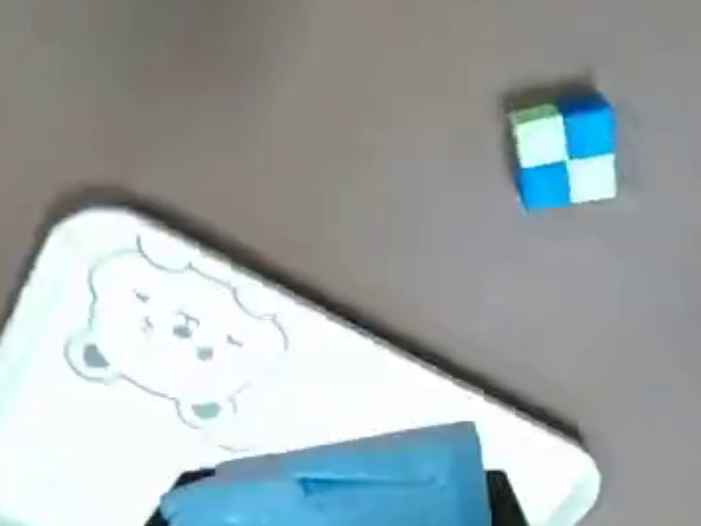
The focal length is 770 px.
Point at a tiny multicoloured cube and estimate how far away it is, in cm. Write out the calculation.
Pixel: (567, 139)
Edge pixels: (560, 101), (573, 203)
Size in pixels = √((573 − 560)² + (203 − 101)²) = 103 px
Physical size ≈ 4.4 cm
Distance = focal length × physical size / size in pixels = 770 × 4.4 / 103 = 32.9 cm
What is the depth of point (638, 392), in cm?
39.0
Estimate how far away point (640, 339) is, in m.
0.378
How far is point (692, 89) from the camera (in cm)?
32.8
